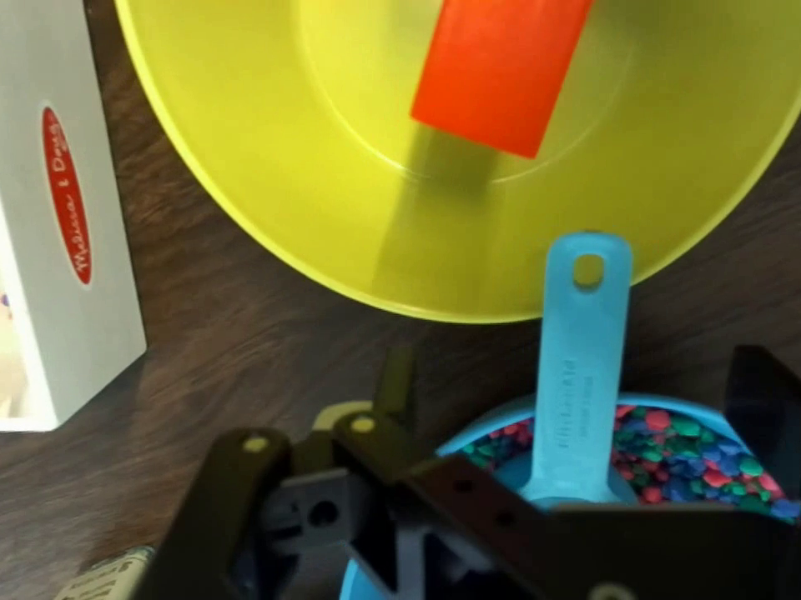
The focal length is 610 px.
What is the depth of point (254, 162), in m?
0.173
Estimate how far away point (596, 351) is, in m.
0.167
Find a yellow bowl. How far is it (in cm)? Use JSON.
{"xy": [268, 179], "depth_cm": 17.5}
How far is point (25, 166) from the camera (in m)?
0.173
